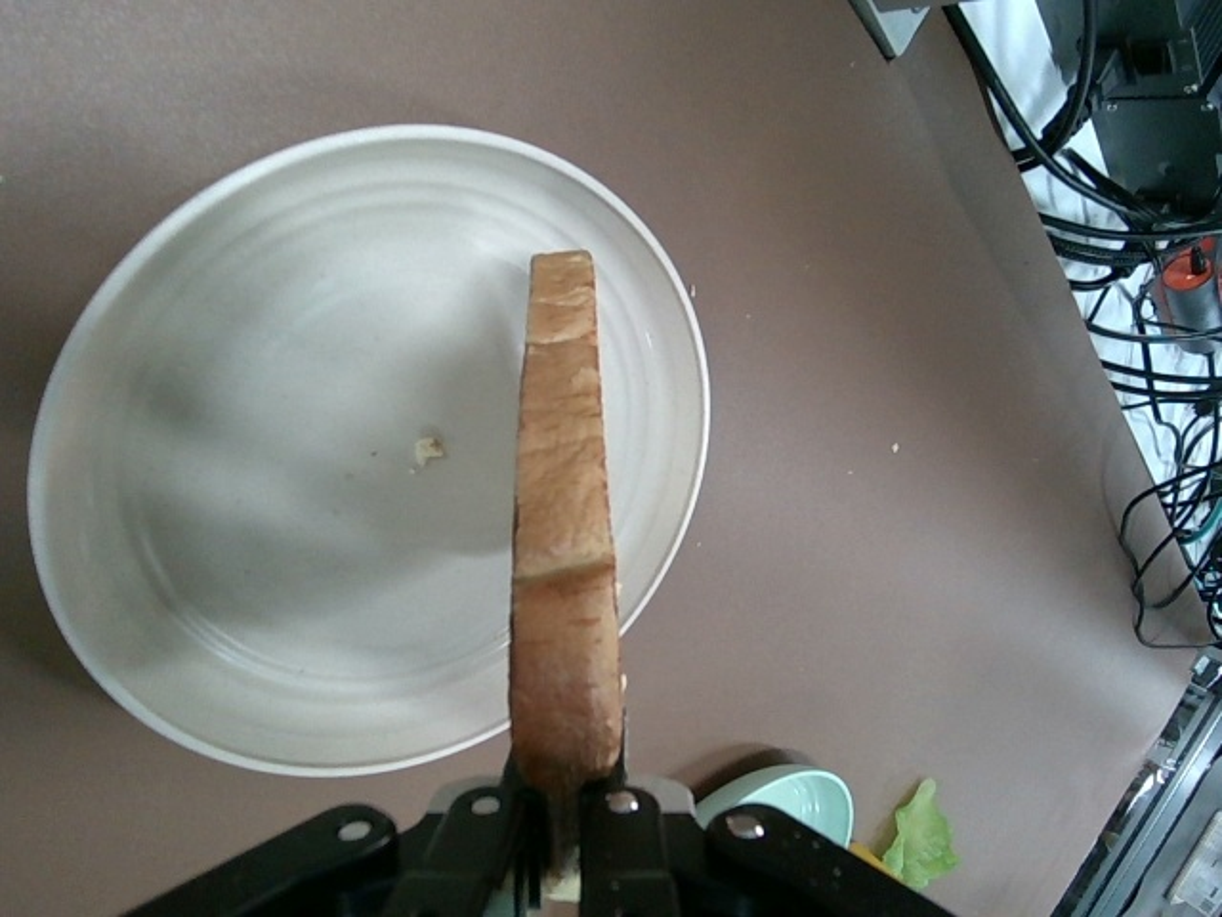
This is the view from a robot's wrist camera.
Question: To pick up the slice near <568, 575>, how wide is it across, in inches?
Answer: 0.7 inches

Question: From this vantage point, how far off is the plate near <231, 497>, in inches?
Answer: 8.0 inches

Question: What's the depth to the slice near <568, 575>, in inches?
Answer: 4.9 inches

